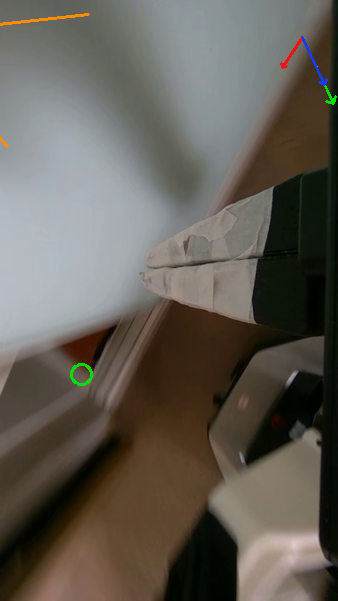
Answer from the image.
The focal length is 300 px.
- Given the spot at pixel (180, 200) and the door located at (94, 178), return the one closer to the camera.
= door located at (94, 178)
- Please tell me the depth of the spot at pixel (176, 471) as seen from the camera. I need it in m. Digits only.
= 1.020
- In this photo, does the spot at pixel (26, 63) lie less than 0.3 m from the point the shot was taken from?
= yes
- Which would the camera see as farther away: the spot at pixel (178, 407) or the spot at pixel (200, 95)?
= spot at pixel (178, 407)
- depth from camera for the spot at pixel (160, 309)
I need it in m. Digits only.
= 0.935
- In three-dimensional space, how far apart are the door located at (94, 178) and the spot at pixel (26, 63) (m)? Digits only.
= 0.131
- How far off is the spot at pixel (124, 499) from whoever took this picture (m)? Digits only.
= 1.085
